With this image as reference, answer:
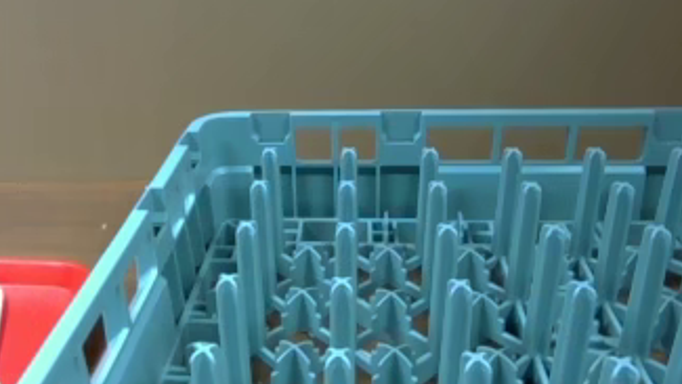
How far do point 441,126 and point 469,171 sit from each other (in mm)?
37

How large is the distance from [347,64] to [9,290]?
12.83 inches

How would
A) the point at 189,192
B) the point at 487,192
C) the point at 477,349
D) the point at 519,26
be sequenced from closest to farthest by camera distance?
1. the point at 477,349
2. the point at 189,192
3. the point at 487,192
4. the point at 519,26

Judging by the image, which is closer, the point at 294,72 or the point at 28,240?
the point at 28,240

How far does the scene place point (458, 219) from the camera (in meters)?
0.515

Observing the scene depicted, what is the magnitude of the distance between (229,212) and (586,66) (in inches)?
12.83

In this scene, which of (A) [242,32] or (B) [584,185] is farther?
(A) [242,32]

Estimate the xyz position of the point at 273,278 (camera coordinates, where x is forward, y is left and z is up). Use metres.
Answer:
(0.441, 0.044, -0.056)

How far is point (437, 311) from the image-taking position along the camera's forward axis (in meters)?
0.398

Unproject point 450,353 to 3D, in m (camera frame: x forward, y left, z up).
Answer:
(0.333, -0.052, -0.078)

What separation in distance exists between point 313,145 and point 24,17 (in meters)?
0.288

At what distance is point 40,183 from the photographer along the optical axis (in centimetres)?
63.5

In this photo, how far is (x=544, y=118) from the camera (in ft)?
1.613

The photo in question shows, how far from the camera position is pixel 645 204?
19.33 inches

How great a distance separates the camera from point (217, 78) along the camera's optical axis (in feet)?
1.963

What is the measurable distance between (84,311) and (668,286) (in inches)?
14.94

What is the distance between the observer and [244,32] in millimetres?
582

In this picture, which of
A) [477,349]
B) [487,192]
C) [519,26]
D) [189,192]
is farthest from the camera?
[519,26]

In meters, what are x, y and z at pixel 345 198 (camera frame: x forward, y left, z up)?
(0.472, -0.002, -0.004)

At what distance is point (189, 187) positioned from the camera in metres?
0.447

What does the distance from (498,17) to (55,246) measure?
40.7cm

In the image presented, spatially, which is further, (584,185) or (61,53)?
(61,53)

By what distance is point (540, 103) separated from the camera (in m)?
0.607
